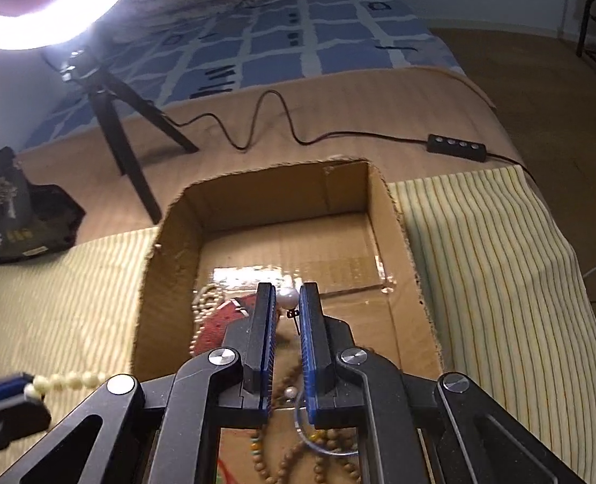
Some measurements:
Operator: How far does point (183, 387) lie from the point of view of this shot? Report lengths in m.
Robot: Approx. 0.067 m
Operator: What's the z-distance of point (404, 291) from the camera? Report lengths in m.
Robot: Approx. 0.202 m
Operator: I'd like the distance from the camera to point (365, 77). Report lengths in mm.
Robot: Approx. 429 mm
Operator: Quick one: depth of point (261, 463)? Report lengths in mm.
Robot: Approx. 176 mm
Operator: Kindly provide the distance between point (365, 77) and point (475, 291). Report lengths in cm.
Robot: Approx. 34.5 cm
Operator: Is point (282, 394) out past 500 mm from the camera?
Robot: Nope
